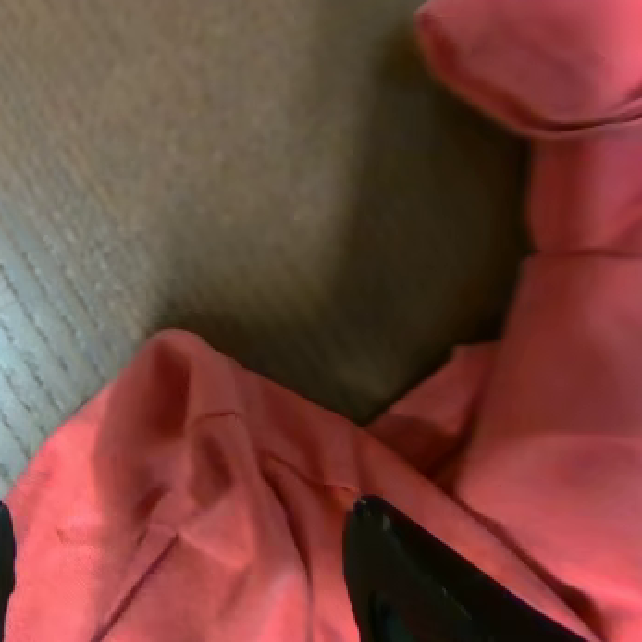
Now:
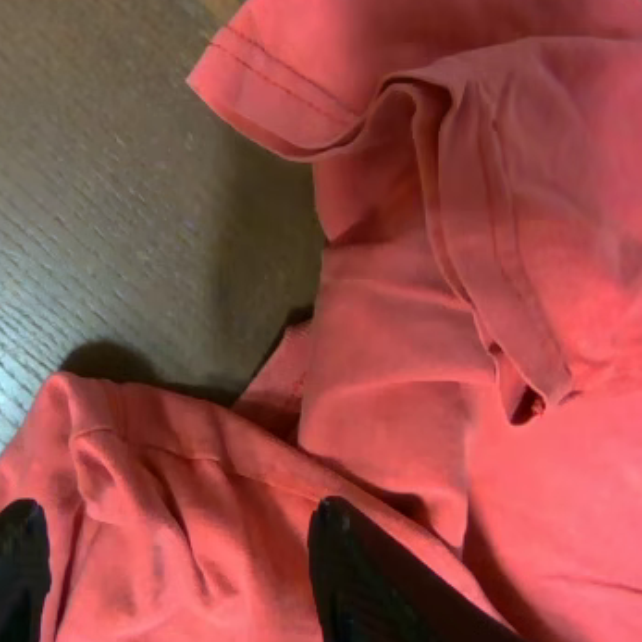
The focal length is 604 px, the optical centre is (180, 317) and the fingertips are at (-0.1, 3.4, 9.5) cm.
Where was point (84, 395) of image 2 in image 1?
[211, 369]
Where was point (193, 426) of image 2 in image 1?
[325, 443]
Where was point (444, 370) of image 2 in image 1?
out of view
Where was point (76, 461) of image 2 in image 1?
[192, 451]
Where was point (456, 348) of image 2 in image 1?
out of view
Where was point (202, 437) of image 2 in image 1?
[337, 459]
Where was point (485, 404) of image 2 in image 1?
out of view
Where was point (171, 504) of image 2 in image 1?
[298, 538]
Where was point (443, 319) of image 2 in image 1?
out of view
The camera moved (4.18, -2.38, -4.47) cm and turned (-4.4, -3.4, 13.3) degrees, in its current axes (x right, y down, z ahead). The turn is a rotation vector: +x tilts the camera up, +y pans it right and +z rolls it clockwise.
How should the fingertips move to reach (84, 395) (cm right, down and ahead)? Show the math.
Same point in image 1: (211, 369)
Lens distortion: small
Without the rotation = (211, 369) rotated by (4.4, 3.4, -13.3) degrees = (252, 310)
Disparity in x = 252 - 84 = 168 px
Pixels from centre = 252 - 180 = 72 px
Depth = (focal length * move right - pixels from centre * move ahead) / disparity = (604 * 4.18 - 72 * (-4.47)) / 168 = (2524.72 - (-321.84)) / 168 = 2846.56 / 168 = 16.9 cm
Right of the camera = (x - centre x) * depth / focal length = (84 - 180) * 16.9 / 604 = -2.7 cm
Down from the camera = (y - centre y) * depth / focal length = (395 - 317) * 16.9 / 604 = 2.2 cm
From the fingertips = (right, down, depth) - fingertips = (-2.7, 2.2, 16.9) - (-0.1, 3.4, 9.5) = (-2.6, -1.2, 7.4) cm
Between the fingers? no
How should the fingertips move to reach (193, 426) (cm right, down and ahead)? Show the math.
Same point in image 1: (325, 443)
Lens distortion: small
Without the rotation = (325, 443) rotated by (4.4, 3.4, -13.3) degrees = (382, 356)
Disparity in x = 382 - 193 = 189 px
Pixels from centre = 382 - 180 = 202 px
Depth = (focal length * move right - pixels from centre * move ahead) / disparity = (604 * 4.18 - 202 * (-4.47)) / 189 = (2524.72 - (-902.94)) / 189 = 3427.66 / 189 = 18.1 cm
Right of the camera = (x - centre x) * depth / focal length = (193 - 180) * 18.1 / 604 = 0.4 cm
Down from the camera = (y - centre y) * depth / focal length = (426 - 317) * 18.1 / 604 = 3.3 cm
From the fingertips = (right, down, depth) - fingertips = (0.4, 3.3, 18.1) - (-0.1, 3.4, 9.5) = (0.5, -0.1, 8.6) cm
Between the fingers? no
